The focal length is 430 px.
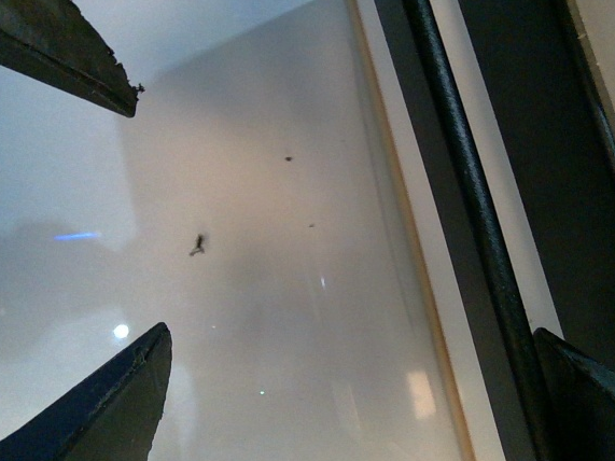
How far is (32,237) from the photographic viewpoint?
0.231 metres

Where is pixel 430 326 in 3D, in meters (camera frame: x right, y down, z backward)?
(0.075, 0.059, -0.258)

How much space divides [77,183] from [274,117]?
119 millimetres

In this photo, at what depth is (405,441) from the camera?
247 mm

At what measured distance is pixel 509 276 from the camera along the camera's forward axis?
8.6cm

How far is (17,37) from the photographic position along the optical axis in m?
0.091

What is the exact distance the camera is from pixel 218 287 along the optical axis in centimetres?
24.4

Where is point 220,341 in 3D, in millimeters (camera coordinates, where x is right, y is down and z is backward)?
(-49, 63, -239)

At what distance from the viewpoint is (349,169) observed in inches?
10.56

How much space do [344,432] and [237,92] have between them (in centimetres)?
21.2

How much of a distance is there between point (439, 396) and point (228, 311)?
13.7cm

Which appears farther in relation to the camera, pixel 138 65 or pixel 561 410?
pixel 138 65

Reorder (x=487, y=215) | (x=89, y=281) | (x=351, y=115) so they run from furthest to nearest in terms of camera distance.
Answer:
(x=351, y=115) → (x=89, y=281) → (x=487, y=215)

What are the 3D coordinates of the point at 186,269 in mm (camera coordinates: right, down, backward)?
(-68, 22, -242)

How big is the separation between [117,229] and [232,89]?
0.107 meters

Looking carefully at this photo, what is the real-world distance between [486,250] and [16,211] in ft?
0.795

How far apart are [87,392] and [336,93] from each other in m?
0.238

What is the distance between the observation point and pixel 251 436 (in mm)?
234

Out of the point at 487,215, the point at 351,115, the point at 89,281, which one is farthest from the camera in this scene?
the point at 351,115

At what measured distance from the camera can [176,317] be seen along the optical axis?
0.778 ft

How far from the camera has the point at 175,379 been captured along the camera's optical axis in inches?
9.13

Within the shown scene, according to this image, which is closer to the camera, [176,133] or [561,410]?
[561,410]

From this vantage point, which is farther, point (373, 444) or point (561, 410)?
point (373, 444)
